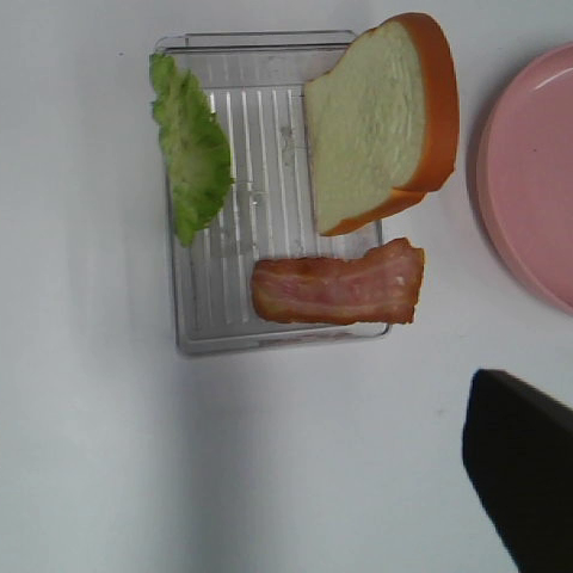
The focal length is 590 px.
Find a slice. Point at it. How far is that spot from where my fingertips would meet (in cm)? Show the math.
Where the fingertips would meet: pixel (227, 415), depth ~ 12.1 cm
Slice: pixel (382, 112), depth ~ 31.9 cm
Forward = object depth - fingertip depth = 31.9 - 12.1 = 19.8 cm
Right of the fingertips ~ 8.3 cm
Down from the fingertips ~ -11.1 cm
Straight-line distance = sqrt(forward**2 + right**2 + down**2) = sqrt(19.8**2 + 8.3**2 + (-11.1)**2) = 24.2 cm
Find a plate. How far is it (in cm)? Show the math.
Position in the image: (544, 160)
Edge pixels: (544, 55), (544, 299)
Size in the image = 299 - 55 = 244 px
Real size ~ 17.3 cm
Depth = focal length * real size / size in the image = 590 * 17.3 / 244 = 41.8 cm
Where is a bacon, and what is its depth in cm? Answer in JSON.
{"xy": [375, 287], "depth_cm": 36.7}
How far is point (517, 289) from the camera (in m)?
0.426
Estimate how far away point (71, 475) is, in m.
0.369
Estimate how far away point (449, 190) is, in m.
0.429
